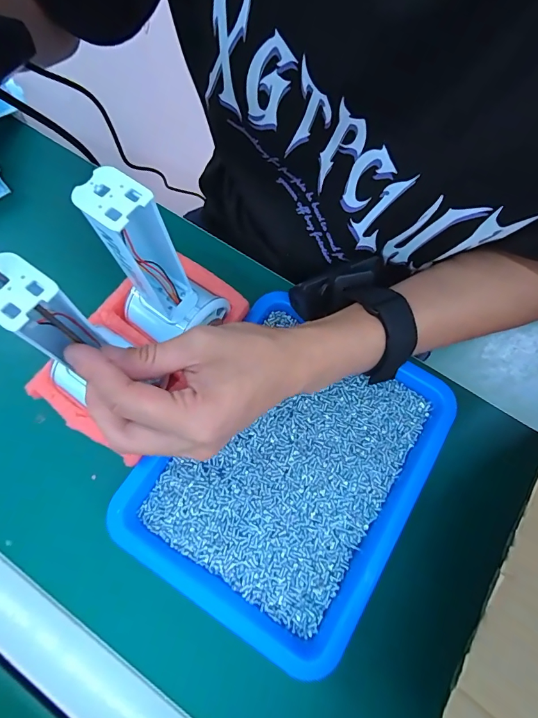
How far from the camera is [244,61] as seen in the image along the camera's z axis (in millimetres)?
256

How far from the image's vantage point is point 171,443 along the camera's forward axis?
19.5cm

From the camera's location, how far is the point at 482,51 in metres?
0.165

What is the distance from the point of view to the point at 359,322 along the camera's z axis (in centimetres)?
23.6

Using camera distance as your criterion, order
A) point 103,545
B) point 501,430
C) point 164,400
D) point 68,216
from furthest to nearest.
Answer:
1. point 68,216
2. point 501,430
3. point 103,545
4. point 164,400

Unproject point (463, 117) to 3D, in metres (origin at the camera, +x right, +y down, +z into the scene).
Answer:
(0.095, -0.118, 0.188)

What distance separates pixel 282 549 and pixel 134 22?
39.2cm

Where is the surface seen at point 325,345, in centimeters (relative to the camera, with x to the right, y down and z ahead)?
(3.4, -0.8, 22.8)

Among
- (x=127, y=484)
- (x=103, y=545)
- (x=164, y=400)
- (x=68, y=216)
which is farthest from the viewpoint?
(x=68, y=216)

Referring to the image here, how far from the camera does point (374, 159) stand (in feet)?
0.828

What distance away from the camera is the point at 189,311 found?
258mm

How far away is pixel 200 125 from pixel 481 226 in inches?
26.20

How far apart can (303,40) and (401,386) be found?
0.235 meters

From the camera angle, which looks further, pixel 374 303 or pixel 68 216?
pixel 68 216

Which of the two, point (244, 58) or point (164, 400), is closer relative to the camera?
point (164, 400)

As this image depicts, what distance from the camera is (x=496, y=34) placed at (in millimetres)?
158

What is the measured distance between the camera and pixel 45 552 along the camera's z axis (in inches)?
10.86

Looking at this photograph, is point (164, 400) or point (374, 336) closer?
point (164, 400)

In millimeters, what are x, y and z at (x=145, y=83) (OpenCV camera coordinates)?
(-210, -469, 659)

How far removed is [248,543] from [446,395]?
180mm

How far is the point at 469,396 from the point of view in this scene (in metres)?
0.347

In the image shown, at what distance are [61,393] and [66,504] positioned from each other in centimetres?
9.5
